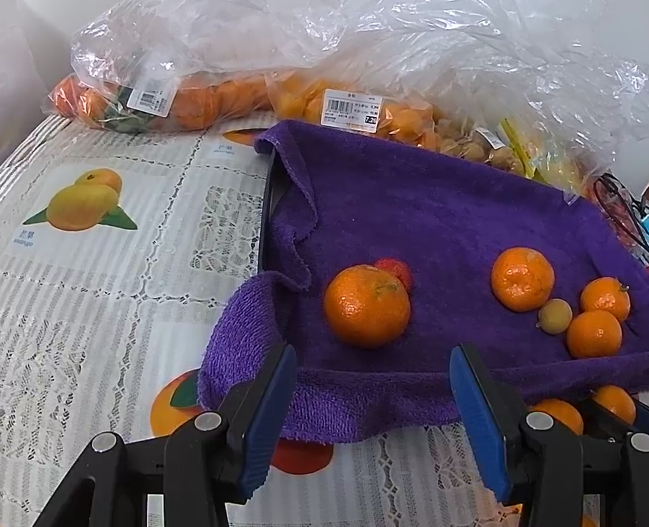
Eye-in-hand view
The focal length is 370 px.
Operator: For my depth test, please say which of the surface at (152, 525) and the surface at (107, 358) is the farther object.
Robot: The farther one is the surface at (107, 358).
Operator: Could you estimate how far the surface at (349, 221) is from the camera, in centimeters? A rough figure will do.
Robot: It's roughly 25 cm from the lens.
Operator: Quick one: depth of the surface at (130, 254), in centimeters? A rough figure will do.
Robot: 20 cm.
Operator: Between the surface at (510, 34) and the surface at (559, 130), which is at greater depth?
Robot: The surface at (559, 130) lies farther out.
Operator: How distant is the surface at (349, 221) from the surface at (510, 34), in centimeters? A rough figure will do.
Robot: It's about 16 cm.
Operator: Would you say the surface at (112, 207) lies more than 9.1 cm from where the camera is?
Robot: yes
Operator: Estimate the distance that separates the surface at (559, 130) and the surface at (112, 207). Report lengths in centimeters. A rough figure will do.
Robot: They're about 37 cm apart.
